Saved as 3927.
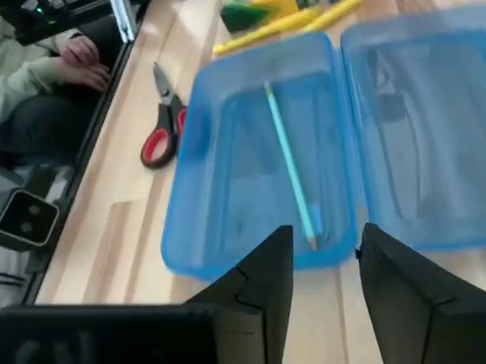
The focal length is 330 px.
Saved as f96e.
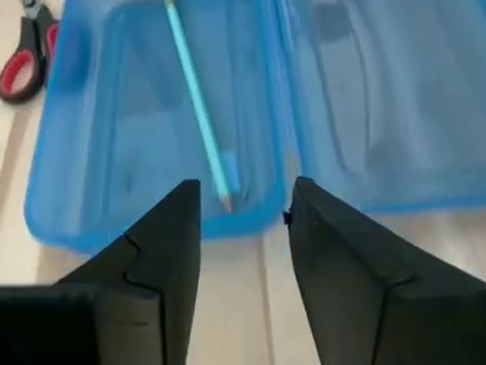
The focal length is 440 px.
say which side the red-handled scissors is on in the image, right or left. left
